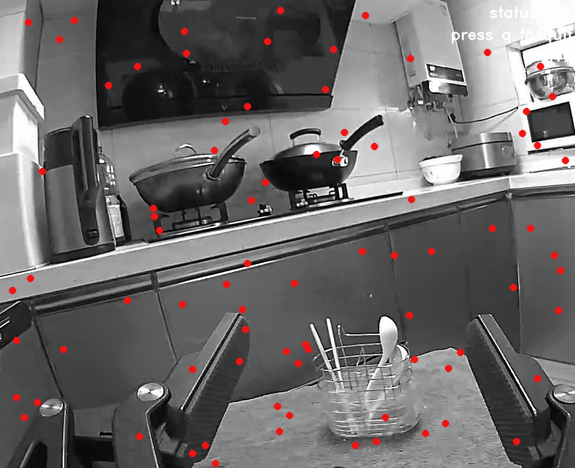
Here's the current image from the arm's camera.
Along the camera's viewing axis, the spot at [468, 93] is 1.74 m out.
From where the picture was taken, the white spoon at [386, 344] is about 0.50 m away.
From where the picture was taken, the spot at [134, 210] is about 1.17 m away.
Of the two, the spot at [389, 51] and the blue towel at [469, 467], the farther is the spot at [389, 51].
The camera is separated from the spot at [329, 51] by 1.24 m.
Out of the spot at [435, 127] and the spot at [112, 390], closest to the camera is the spot at [112, 390].
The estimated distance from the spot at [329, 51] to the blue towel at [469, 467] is 1.31 m.
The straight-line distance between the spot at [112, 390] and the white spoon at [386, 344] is 0.52 m.
